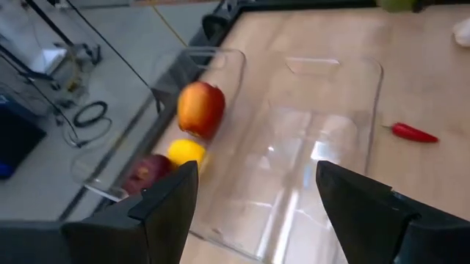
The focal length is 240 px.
Q: After turning the image 90 degrees counterclockwise, is the long dark red pepper at (404, 131) below or above the yellow fruit at (186, 150)?
A) above
B) below
A: A
Q: If a robot asked for the leftmost of the long dark red pepper at (404, 131) and the yellow fruit at (186, 150) picked the long dark red pepper at (404, 131), did it make a mistake?
A) no
B) yes
A: B
Q: Once the picture is rotated 180 degrees, which would have the smaller top-origin y pixel value, the yellow fruit at (186, 150) or the apple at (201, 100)?
A) the apple
B) the yellow fruit
A: B
